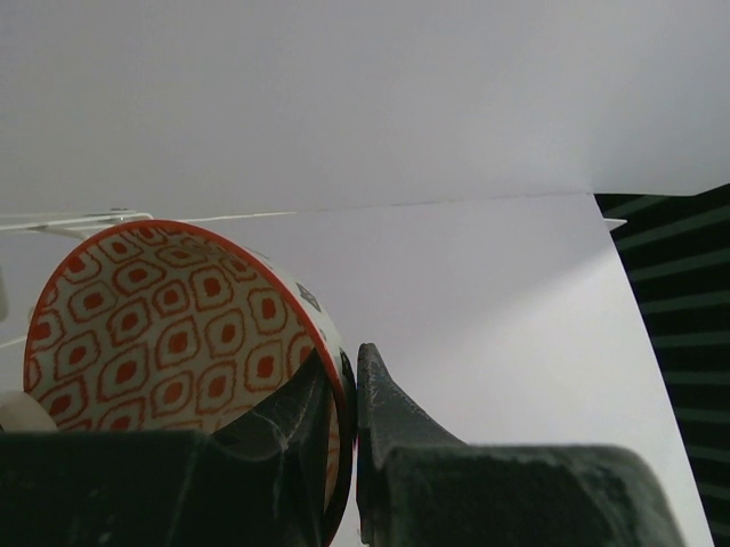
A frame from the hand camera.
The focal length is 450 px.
Ranking the patterned bowl located at (171, 331) and the spot at (681, 353) by distance from the camera, which comes out farther?
The spot at (681, 353)
Any idea how far the patterned bowl located at (171, 331) is from the spot at (100, 305), in m?
0.027 m
Along the viewing direction, how far away is the spot at (261, 423), in m?
0.080 m
How far does the spot at (403, 251) lie from the point of view of this shot, in m?
0.647 m
The spot at (346, 300) or the spot at (100, 305): which one is nearer the camera?
The spot at (100, 305)
the depth at the spot at (398, 344), in m?
0.608 m
